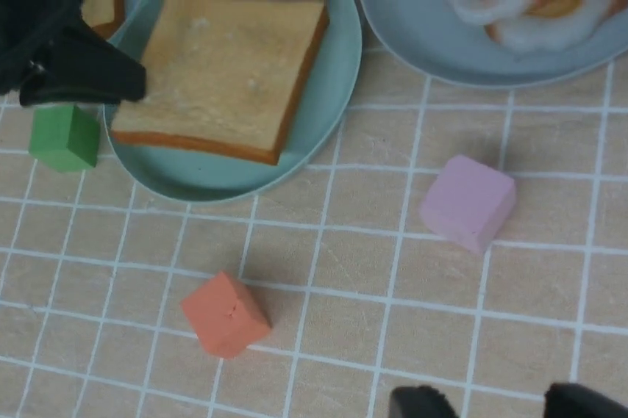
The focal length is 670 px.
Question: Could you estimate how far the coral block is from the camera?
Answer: The depth is 38.5 cm.

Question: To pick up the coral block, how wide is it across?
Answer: Maybe 4.1 cm.

